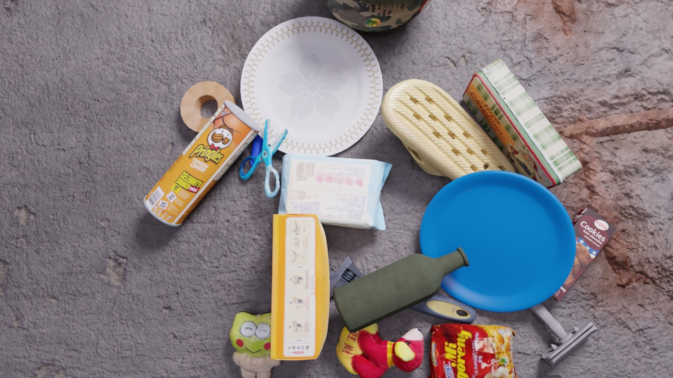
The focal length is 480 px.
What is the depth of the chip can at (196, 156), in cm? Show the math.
Opposite edges: (245, 113), (155, 218)
Physical size parallel to the image plane: about 22.9 cm
Apparent size = sqrt((245 - 155)^2 + (218 - 113)^2) = 138 px
Depth = focal length * physical size / apparent size = 480 * 22.9 / 138 = 79.7 cm
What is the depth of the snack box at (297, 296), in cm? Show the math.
Opposite edges: (301, 214), (299, 359)
Physical size parallel to the image plane: about 21.5 cm
Apparent size = sqrt((301 - 299)^2 + (359 - 214)^2) = 145 px
Depth = focal length * physical size / apparent size = 480 * 21.5 / 145 = 71.2 cm
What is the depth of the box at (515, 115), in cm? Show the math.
Opposite edges: (476, 72), (561, 183)
Physical size parallel to the image plane: about 21.5 cm
Apparent size = sqrt((561 - 476)^2 + (183 - 72)^2) = 140 px
Depth = focal length * physical size / apparent size = 480 * 21.5 / 140 = 73.7 cm
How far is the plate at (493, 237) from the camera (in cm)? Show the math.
Opposite edges: (418, 240), (575, 240)
Physical size parallel to the image plane: about 24.0 cm
Apparent size = 575 - 418 = 157 px
Depth = focal length * physical size / apparent size = 480 * 24.0 / 157 = 73.4 cm
